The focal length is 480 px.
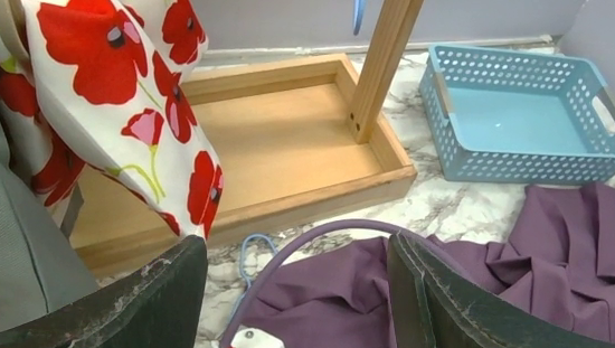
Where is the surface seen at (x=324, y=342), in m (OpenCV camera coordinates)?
(0.018, 0.176, 0.498)

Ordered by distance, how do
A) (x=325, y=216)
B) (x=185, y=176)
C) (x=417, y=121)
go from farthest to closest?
(x=417, y=121) > (x=325, y=216) > (x=185, y=176)

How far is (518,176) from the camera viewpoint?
68.8cm

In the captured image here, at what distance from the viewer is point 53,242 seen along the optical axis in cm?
23.3

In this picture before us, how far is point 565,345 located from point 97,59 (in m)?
0.22

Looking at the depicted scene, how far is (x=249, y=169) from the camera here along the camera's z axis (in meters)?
0.64

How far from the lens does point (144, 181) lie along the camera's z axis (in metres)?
0.26

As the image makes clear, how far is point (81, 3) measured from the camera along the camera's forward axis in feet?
0.75

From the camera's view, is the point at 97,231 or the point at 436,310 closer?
the point at 436,310

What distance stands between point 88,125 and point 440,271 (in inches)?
7.43

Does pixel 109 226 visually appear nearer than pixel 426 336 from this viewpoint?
No

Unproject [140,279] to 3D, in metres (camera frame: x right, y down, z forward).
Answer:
(-0.036, 0.023, 0.105)

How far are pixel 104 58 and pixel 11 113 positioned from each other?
5.0 centimetres

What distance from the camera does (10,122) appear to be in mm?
233

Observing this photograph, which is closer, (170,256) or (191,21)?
(170,256)

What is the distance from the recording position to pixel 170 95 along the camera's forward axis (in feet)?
0.95

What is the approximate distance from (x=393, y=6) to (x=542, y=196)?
34.2cm

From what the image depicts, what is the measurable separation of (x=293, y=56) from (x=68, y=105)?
0.61m

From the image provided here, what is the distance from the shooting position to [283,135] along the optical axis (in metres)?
0.68

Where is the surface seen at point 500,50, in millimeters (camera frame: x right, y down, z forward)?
(305, -194, 756)

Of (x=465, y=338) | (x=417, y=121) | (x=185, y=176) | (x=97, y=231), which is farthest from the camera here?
(x=417, y=121)

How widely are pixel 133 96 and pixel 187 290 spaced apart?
0.15 metres

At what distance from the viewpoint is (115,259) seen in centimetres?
51.1
